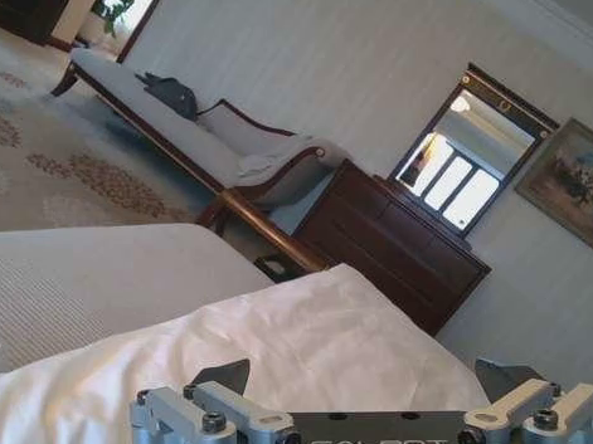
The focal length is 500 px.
Measured from the camera, pixel column 192, row 346 is 73 cm away.
Pixel column 126, row 266 and pixel column 192, row 346 sit about 53 cm from each other.
The distance from the camera to pixel column 499, row 45 comes out to 332 cm.
Weighing pixel column 579, row 190 against pixel column 126, row 266 for camera distance, the nearer is pixel column 126, row 266.
In the real scene, pixel column 520, row 201 and pixel column 409, row 389 are separated by 260 cm, point to point.
